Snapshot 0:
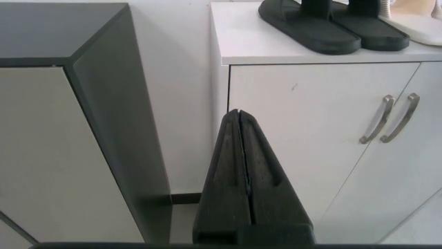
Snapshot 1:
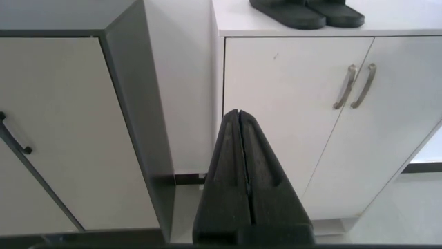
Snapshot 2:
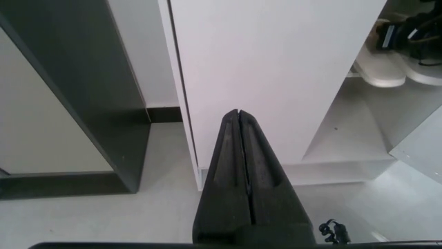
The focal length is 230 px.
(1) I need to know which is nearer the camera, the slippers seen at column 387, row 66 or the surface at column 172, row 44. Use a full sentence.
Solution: Of the surface at column 172, row 44 and the slippers seen at column 387, row 66, the one nearer the lens is the surface at column 172, row 44.
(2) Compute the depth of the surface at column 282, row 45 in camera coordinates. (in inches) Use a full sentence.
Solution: Seen from the camera, the surface at column 282, row 45 lies at a depth of 11.4 inches.
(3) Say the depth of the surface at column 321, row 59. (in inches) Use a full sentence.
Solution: The surface at column 321, row 59 has a depth from the camera of 12.2 inches.
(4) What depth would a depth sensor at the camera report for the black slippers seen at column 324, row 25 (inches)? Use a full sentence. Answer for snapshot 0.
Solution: Judging by eye, the black slippers seen at column 324, row 25 are 14.4 inches from the camera.
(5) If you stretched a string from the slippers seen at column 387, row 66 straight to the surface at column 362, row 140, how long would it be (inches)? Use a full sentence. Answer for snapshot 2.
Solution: The actual distance between the slippers seen at column 387, row 66 and the surface at column 362, row 140 is close to 8.8 inches.
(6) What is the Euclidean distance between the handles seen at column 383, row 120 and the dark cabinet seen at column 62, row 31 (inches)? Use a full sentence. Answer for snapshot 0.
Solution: The distance of the handles seen at column 383, row 120 from the dark cabinet seen at column 62, row 31 is about 20.9 inches.
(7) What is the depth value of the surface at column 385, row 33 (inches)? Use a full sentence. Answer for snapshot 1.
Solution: The camera sees the surface at column 385, row 33 at a depth of 15.3 inches.
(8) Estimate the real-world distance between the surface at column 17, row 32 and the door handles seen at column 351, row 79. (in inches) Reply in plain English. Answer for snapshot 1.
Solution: Straight-line distance, the surface at column 17, row 32 to the door handles seen at column 351, row 79: 21.5 inches.
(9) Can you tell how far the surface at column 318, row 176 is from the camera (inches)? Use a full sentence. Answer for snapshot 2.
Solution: Looking through the camera, the surface at column 318, row 176 is about 24.4 inches away.
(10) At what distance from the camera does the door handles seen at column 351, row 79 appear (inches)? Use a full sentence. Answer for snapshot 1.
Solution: The camera sees the door handles seen at column 351, row 79 at a depth of 16.4 inches.
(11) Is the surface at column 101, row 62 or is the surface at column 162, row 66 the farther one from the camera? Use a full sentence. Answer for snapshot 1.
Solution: Of the surface at column 101, row 62 and the surface at column 162, row 66, the one with the larger depth is the surface at column 162, row 66.
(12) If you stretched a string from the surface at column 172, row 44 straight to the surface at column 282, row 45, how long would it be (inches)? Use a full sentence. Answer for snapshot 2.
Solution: The distance separating the surface at column 172, row 44 and the surface at column 282, row 45 is roughly 5.5 inches.
